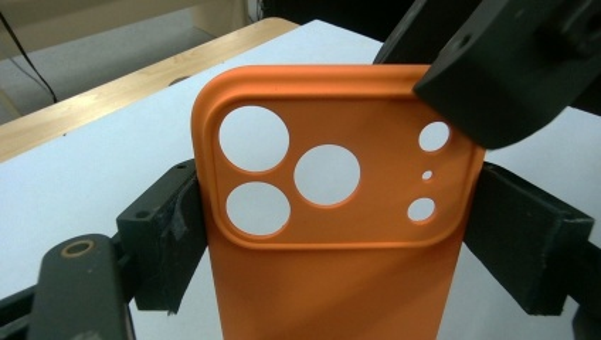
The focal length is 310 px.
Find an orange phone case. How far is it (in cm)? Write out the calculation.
Pixel: (340, 278)
Edge pixels: (203, 202), (469, 202)
Apparent span = 469 - 203 = 266 px
Real span ≈ 7.5 cm
Distance = focal length · real span / apparent span = 310 · 7.5 / 266 = 8.7 cm
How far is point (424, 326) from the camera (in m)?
0.105
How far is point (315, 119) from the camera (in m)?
0.077
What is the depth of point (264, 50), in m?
0.433
